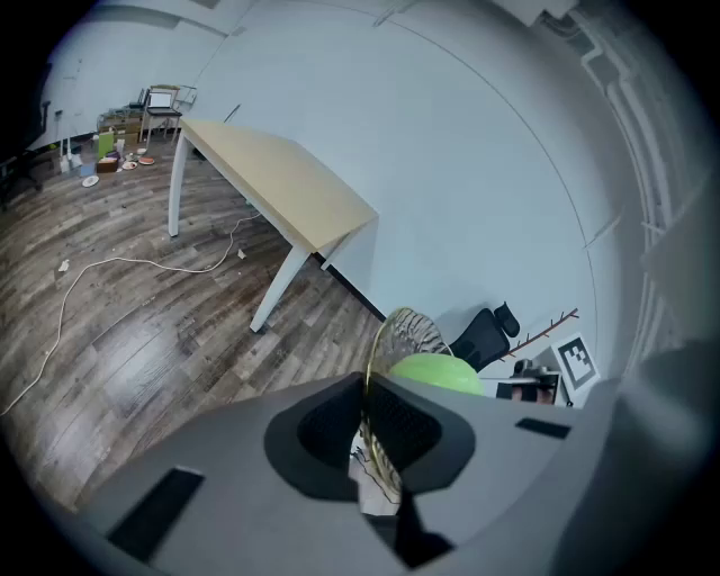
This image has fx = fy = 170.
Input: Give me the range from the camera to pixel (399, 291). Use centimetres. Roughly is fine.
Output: Roughly 153 centimetres.
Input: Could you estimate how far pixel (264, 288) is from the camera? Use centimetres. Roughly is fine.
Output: The camera is 108 centimetres from pixel (264, 288).
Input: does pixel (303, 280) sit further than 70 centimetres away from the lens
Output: Yes.
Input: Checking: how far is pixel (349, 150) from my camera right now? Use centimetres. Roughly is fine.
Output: 111 centimetres.
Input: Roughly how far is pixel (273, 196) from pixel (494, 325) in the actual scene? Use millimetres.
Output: Roughly 1578 millimetres.
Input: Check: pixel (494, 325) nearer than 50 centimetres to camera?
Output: No.
